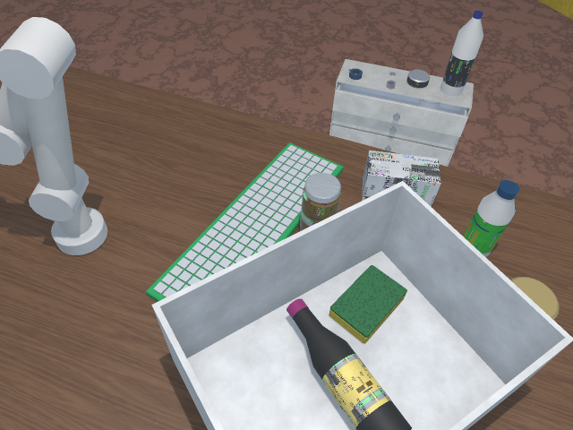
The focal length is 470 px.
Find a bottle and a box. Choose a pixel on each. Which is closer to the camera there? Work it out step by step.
Bottle: at (492, 218), depth ≈ 74.5 cm
Box: at (399, 170), depth ≈ 85.1 cm
Compare the depths: 74.5 < 85.1
Closer to the camera: bottle
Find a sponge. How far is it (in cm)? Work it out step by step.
Location: (367, 304)
Edge pixels: (349, 286), (386, 318)
Span in pixels = √((386 - 349)² + (318 - 286)²) = 49 px
True span ≈ 7.5 cm
Distance from the camera = focal length · true span / span in pixels = 470 · 7.5 / 49 = 71.9 cm
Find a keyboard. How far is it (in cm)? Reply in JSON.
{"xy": [248, 220], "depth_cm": 84.2}
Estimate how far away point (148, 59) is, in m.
2.839
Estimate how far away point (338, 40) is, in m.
3.045
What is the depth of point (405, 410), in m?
0.650
